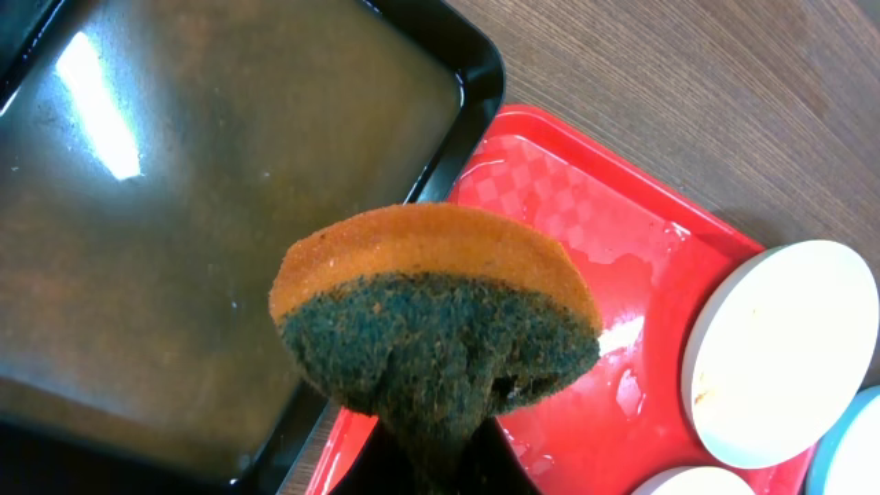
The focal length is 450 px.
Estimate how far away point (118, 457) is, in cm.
21.2
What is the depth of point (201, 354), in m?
0.221
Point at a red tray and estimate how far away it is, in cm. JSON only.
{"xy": [655, 252], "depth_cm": 31.4}
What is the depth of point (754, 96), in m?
0.334
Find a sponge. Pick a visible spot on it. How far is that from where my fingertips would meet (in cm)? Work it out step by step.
Where the fingertips would meet: at (436, 406), depth ≈ 9.5 cm
Sponge: at (432, 308), depth ≈ 6.6 cm
Forward = object depth - fingertip depth = 6.6 - 9.5 = -2.9 cm
Right of the fingertips ≈ 0.0 cm
Down from the fingertips ≈ -2.5 cm
Straight-line distance = sqrt(forward^2 + right^2 + down^2) = sqrt((-2.9)^2 + 0.0^2 + (-2.5)^2) = 3.8 cm
